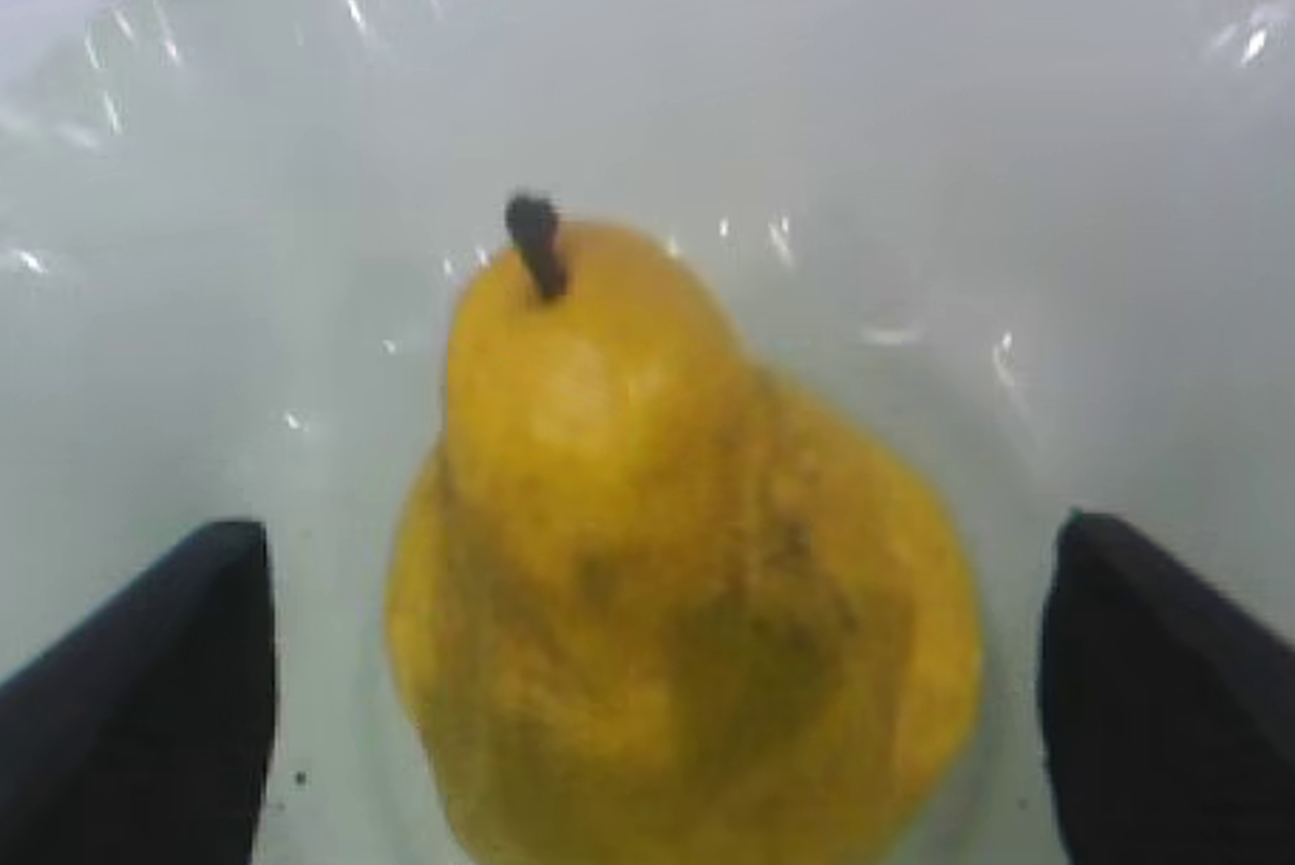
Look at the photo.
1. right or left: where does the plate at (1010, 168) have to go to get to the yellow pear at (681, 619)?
left
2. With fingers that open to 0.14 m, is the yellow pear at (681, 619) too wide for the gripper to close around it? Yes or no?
No
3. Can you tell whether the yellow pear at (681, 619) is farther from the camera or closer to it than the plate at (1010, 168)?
closer
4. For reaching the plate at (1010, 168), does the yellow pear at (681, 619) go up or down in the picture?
up
